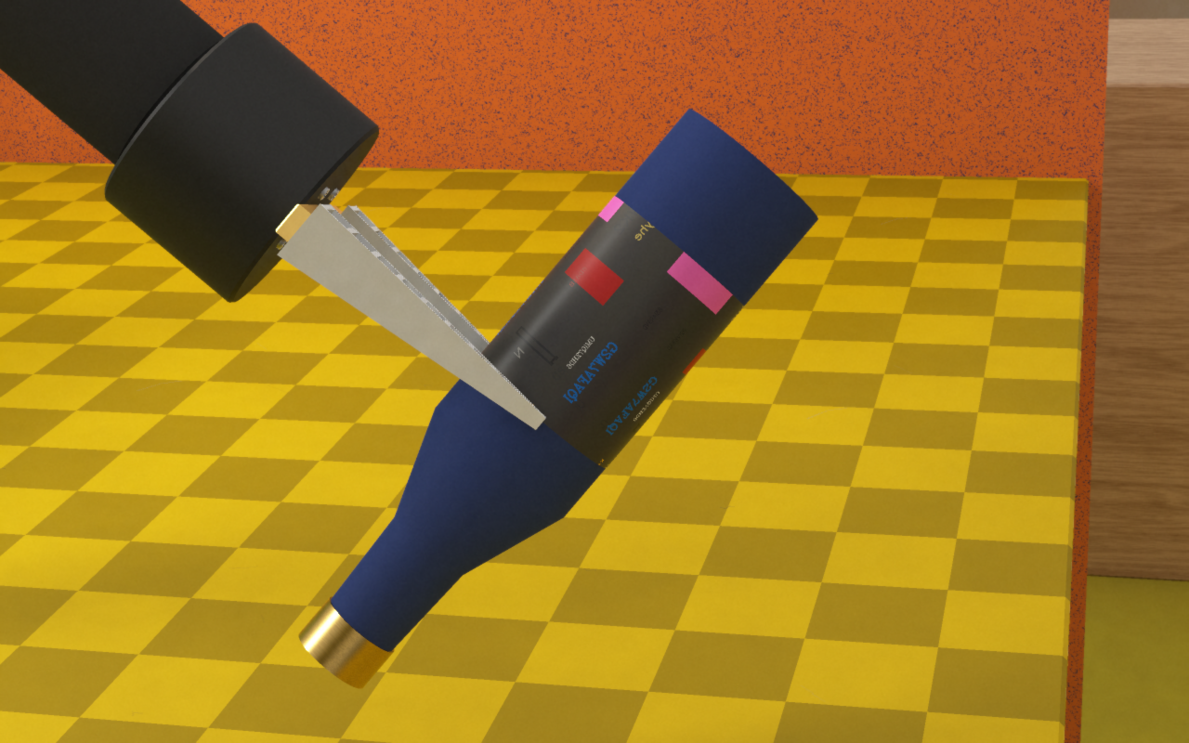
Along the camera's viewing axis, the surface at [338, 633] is seventy-three centimetres out.
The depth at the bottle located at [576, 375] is seventy-one centimetres.
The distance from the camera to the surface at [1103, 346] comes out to two hundred forty-nine centimetres.
